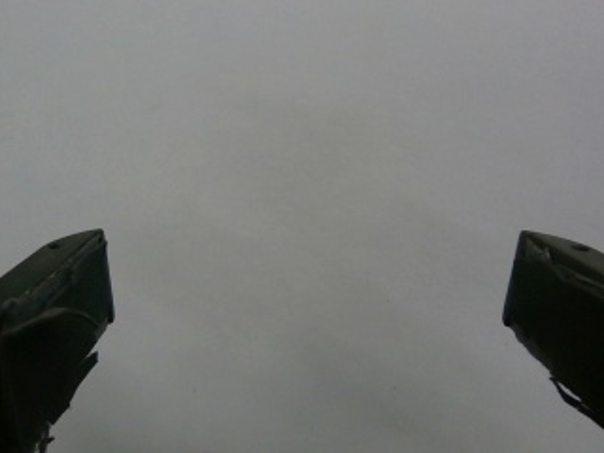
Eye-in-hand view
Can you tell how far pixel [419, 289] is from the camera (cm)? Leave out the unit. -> 17.2
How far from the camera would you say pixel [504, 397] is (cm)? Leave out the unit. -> 15.6
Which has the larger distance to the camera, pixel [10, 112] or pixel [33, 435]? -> pixel [10, 112]
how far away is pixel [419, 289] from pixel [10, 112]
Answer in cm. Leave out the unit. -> 22.7
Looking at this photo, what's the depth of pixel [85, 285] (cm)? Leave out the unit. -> 7.8
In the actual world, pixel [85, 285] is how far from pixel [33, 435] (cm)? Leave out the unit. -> 2.7
